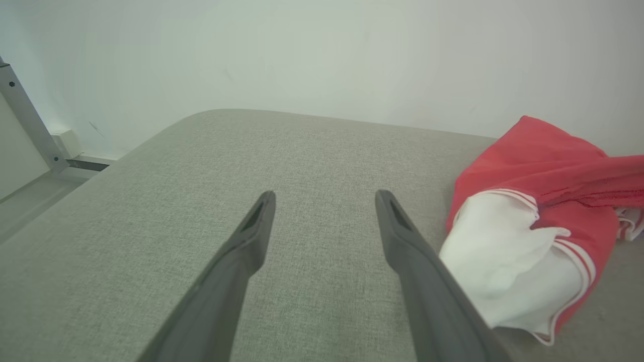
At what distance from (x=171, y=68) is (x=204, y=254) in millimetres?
606

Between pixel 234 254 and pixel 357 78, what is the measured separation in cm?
56.5

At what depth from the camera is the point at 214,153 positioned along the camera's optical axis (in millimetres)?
311

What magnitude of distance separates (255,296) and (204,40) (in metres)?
0.61

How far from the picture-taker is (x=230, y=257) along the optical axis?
0.07 meters

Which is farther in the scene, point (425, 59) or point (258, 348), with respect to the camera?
point (425, 59)

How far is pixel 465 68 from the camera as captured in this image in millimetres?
516

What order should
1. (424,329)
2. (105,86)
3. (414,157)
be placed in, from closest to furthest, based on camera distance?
(424,329) < (414,157) < (105,86)

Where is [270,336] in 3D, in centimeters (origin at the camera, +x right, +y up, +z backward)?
(-3.3, -9.2, -15.3)

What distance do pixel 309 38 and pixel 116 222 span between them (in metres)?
0.50

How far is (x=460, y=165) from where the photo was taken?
309 millimetres

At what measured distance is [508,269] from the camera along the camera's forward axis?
130 millimetres

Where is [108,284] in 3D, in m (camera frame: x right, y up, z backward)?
(-0.156, -0.068, -0.171)

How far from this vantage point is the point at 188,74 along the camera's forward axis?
59.7 cm

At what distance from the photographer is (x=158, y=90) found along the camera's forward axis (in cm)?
62.7

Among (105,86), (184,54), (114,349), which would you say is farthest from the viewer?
(105,86)

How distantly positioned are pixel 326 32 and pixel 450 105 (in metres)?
0.32

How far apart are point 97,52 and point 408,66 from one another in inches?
30.41

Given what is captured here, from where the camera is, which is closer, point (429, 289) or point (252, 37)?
point (429, 289)

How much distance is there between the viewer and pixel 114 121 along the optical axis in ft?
2.27

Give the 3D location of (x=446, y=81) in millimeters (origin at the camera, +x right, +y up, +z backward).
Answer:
(275, 245, -536)

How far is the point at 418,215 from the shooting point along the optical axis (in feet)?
0.76
